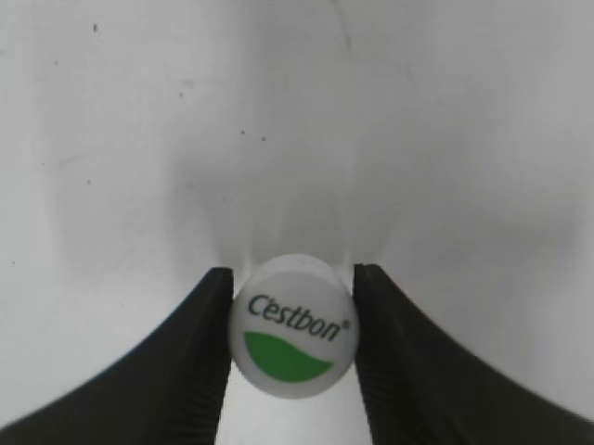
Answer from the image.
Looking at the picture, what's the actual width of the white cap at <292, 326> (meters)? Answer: About 0.03 meters.
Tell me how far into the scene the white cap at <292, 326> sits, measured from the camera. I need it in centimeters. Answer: About 11 centimeters.
